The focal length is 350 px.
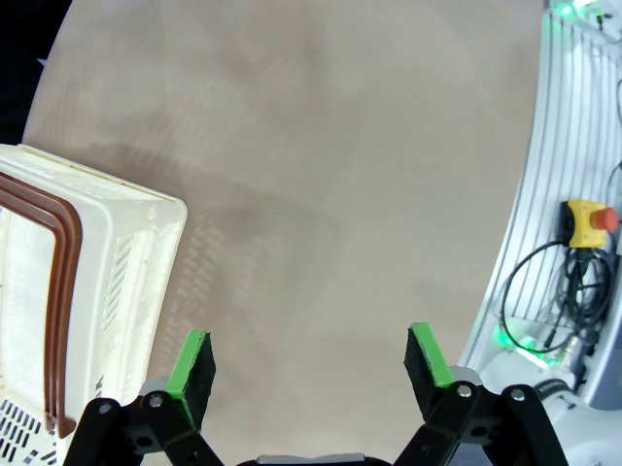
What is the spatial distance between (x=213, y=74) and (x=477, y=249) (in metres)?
0.34

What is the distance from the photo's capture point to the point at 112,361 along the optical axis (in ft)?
0.83

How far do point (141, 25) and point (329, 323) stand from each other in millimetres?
398

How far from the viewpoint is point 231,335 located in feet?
1.20

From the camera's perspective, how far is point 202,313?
36.0cm

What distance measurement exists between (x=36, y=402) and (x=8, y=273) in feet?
0.65

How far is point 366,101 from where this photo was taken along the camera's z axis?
0.34 meters

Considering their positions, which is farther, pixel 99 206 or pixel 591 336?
pixel 591 336

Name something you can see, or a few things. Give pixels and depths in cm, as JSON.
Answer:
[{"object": "Shopping basket", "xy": [147, 244], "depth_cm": 25.7}, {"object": "yellow stop button", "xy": [588, 221], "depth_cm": 45.2}]

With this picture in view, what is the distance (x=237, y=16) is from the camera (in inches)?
12.66

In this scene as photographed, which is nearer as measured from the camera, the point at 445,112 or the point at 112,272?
the point at 112,272

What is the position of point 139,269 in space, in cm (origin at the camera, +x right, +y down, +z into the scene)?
(-13.4, 2.4, 25.7)

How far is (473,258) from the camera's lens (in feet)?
1.21

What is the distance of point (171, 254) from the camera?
337 millimetres

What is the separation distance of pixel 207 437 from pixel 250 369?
0.12m

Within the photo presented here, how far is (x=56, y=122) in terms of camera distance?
0.32m

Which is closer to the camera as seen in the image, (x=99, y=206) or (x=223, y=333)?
(x=99, y=206)

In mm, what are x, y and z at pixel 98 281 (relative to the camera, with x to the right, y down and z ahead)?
(-120, 24, 176)
